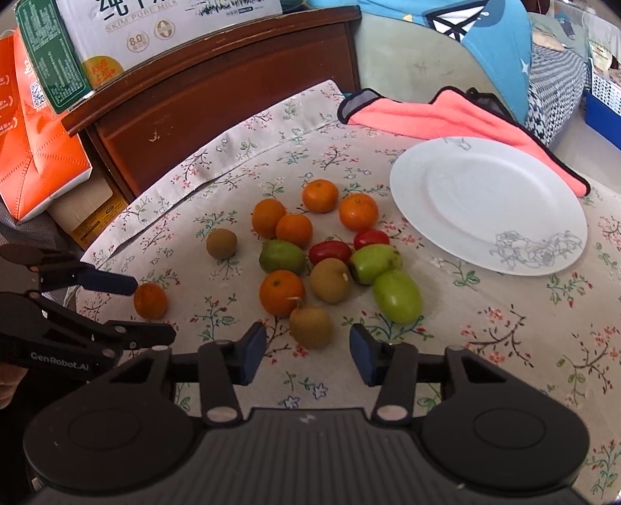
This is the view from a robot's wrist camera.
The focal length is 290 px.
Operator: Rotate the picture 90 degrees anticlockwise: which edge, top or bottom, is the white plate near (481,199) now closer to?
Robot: top
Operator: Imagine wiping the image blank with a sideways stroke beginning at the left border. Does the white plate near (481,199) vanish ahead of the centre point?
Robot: no
